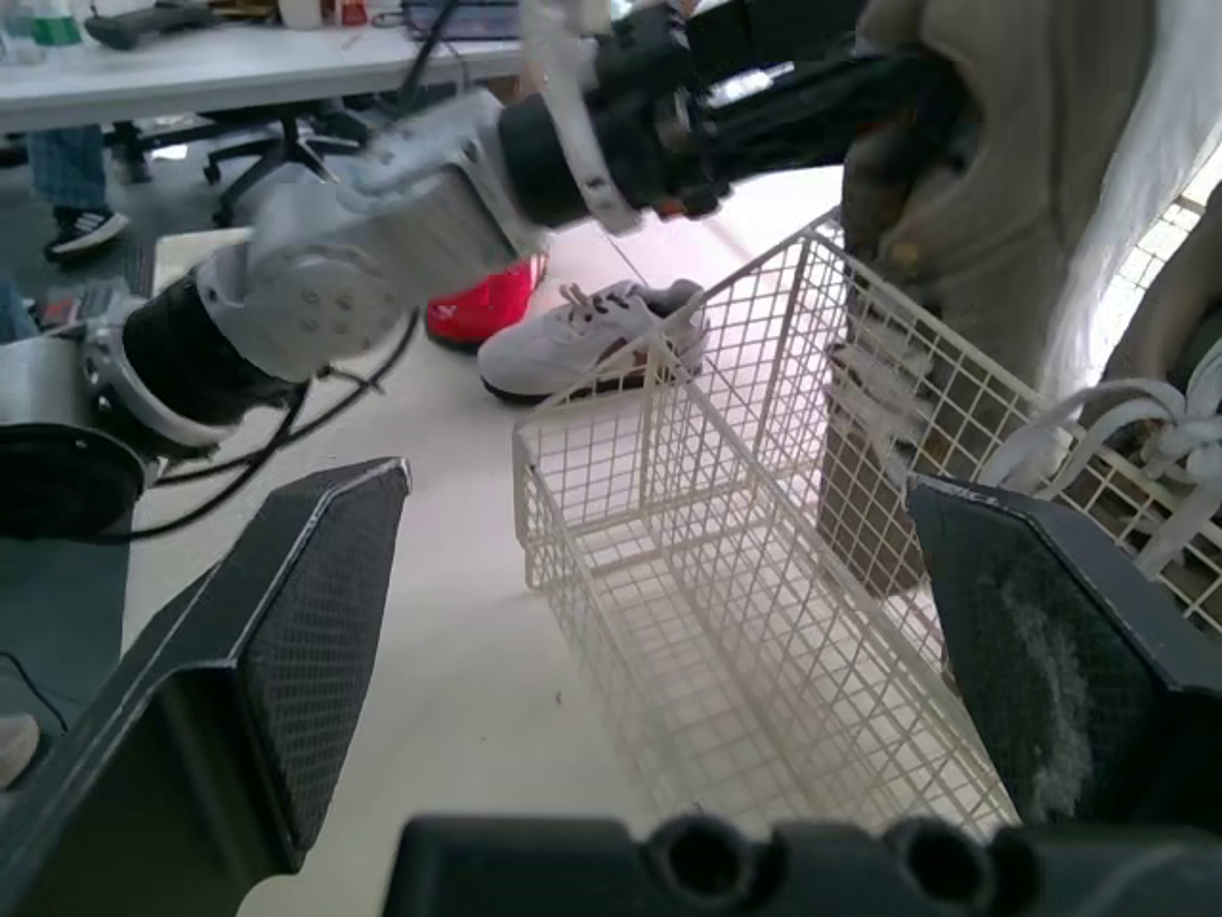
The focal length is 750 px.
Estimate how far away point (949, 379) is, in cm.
26.9
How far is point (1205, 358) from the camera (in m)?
0.171
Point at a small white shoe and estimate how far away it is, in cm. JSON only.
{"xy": [545, 354], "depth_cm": 49.5}
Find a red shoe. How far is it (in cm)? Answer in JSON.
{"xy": [464, 319], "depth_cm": 52.9}
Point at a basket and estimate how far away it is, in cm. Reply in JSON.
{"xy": [722, 554], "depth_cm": 41.6}
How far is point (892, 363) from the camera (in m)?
0.285
